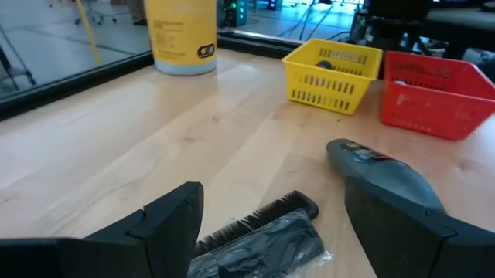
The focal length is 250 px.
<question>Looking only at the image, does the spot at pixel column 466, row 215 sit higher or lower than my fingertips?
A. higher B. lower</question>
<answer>B.</answer>
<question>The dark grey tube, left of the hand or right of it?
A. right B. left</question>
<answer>A.</answer>
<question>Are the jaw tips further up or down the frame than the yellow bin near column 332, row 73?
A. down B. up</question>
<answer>A.</answer>
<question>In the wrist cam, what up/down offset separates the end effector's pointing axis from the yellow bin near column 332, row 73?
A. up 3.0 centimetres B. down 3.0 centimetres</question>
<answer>A.</answer>
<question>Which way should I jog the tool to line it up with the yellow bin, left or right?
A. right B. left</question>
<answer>A.</answer>
